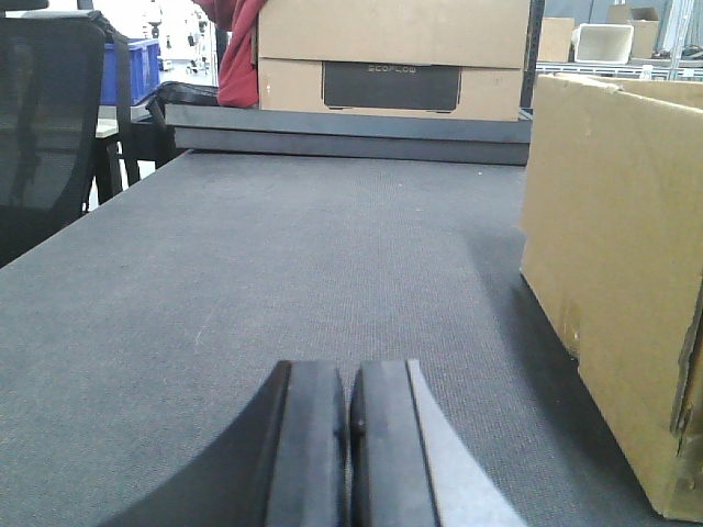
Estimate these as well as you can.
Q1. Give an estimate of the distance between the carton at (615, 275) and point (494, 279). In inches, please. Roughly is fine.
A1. About 8 inches apart.

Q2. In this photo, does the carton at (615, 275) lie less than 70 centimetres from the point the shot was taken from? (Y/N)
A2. Y.

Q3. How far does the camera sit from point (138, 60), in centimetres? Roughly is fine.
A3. About 142 centimetres.

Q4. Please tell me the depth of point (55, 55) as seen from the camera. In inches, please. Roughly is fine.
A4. 40 inches from the camera.

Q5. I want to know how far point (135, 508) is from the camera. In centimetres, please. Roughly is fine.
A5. The depth is 7 centimetres.

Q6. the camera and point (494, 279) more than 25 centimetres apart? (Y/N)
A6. Y.

